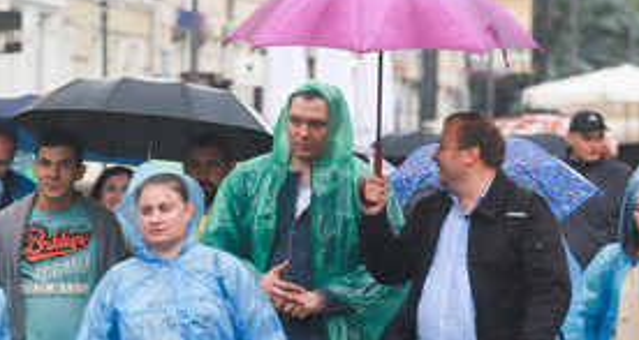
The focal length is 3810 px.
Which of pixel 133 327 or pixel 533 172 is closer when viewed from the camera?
pixel 133 327

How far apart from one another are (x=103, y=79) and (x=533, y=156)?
87.9 inches

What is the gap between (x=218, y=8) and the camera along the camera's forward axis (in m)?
67.9

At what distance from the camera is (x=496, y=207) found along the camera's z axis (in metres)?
13.0

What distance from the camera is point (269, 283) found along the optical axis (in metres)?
13.7

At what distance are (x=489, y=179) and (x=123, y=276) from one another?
1464mm

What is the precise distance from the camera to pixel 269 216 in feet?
45.6

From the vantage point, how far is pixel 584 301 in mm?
15386

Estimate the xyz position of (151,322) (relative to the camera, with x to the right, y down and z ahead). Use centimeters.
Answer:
(-54, 49, 1224)

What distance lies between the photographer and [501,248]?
42.4ft

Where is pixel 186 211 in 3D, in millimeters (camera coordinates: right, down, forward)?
(-434, 136, 12415)

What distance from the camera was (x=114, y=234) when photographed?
14.3 meters

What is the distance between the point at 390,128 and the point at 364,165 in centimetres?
2656

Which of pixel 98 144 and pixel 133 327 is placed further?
pixel 98 144

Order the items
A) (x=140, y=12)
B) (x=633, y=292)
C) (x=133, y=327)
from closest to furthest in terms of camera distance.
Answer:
(x=133, y=327)
(x=633, y=292)
(x=140, y=12)

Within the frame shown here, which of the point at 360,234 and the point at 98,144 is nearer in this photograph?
the point at 360,234

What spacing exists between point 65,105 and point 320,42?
8.26 ft

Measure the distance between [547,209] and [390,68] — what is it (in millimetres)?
57257

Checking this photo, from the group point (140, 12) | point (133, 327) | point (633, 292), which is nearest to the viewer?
point (133, 327)

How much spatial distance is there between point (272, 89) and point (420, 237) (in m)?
23.7

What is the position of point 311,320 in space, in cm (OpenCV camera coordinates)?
(-3, 55, 1384)

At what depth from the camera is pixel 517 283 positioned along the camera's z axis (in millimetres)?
12951

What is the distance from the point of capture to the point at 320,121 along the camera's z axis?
13981 mm
